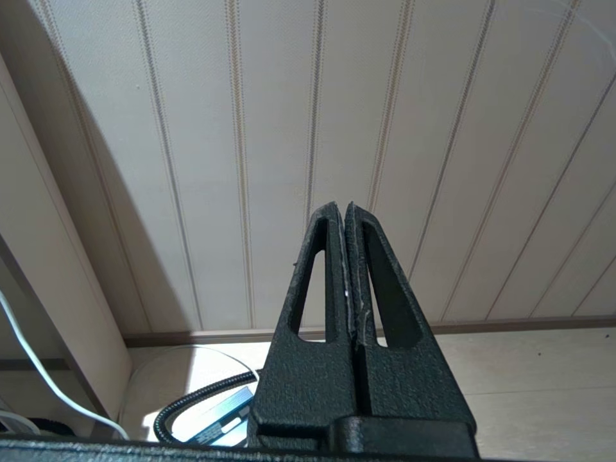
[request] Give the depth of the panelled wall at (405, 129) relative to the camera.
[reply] Somewhere near 76.2 cm.
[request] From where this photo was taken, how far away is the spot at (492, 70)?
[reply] About 69.3 cm.
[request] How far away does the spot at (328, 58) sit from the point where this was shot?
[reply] The spot at (328, 58) sits about 67.0 cm away.
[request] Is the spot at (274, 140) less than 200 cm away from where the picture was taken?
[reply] Yes.
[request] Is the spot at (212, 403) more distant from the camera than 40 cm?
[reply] Yes.
